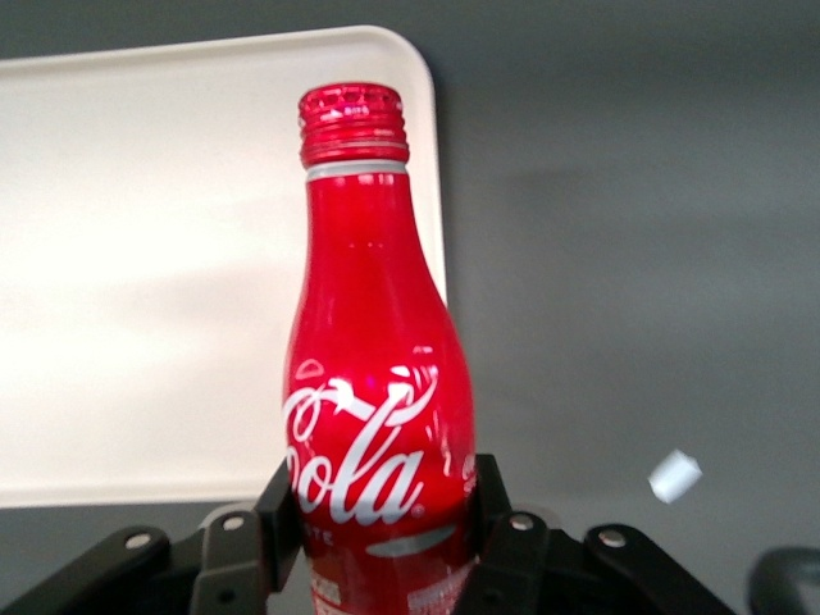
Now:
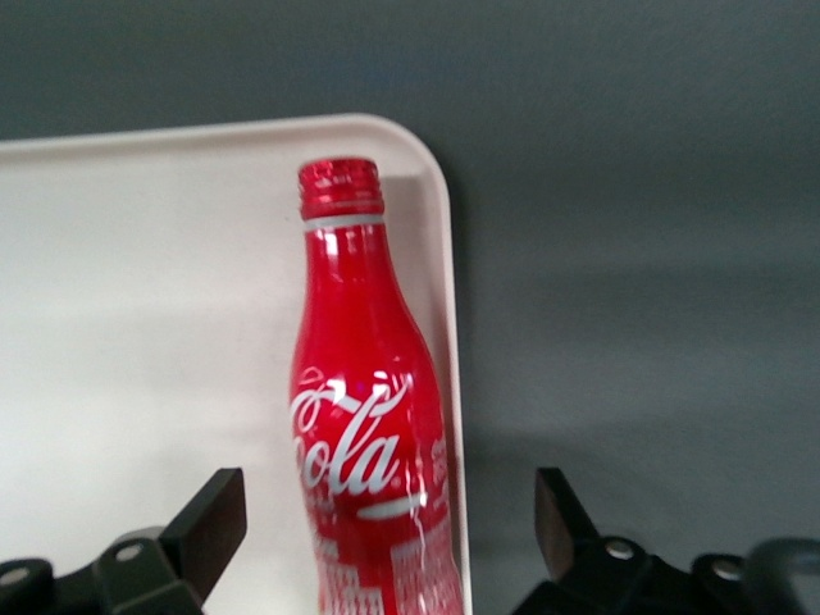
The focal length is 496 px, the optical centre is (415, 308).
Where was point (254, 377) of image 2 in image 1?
[292, 225]
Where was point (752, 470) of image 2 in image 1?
[647, 286]
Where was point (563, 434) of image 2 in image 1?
[513, 262]
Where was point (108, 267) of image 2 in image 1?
[181, 147]
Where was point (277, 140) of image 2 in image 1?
[301, 46]
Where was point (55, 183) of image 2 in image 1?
[138, 84]
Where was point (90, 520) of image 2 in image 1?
[181, 332]
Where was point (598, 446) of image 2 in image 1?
[538, 270]
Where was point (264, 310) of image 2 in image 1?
[297, 176]
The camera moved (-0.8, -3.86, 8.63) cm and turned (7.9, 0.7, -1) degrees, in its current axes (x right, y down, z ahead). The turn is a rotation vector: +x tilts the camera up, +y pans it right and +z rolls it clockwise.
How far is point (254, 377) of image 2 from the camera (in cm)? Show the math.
Match in image 1: (292, 225)
Lens distortion: small
Corrected for the turn = (292, 225) rotated by (-7.9, -0.7, 1) degrees = (288, 292)
Parallax in y = 292 - 377 = -85 px
Pixels from centre = 292 - 308 = -16 px
Depth = (focal length * move down - pixels from centre * move ahead) / parallax = (496 * (-3.86) - (-16) * 8.63) / (-85) = (-1914.56 - (-138.08)) / (-85) = -1776.48 / (-85) = 20.9 cm
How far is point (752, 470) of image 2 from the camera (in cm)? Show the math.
Match in image 1: (647, 286)
Lens distortion: small
Corrected for the turn = (647, 286) rotated by (-7.9, -0.7, 1) degrees = (640, 358)
Parallax in x = 640 - 752 = -112 px
Pixels from centre = 640 - 415 = 225 px
Depth = (focal length * move right - pixels from centre * move ahead) / parallax = (496 * (-0.8) - 225 * 8.63) / (-112) = (-396.8 - 1941.75) / (-112) = -2338.55 / (-112) = 20.9 cm
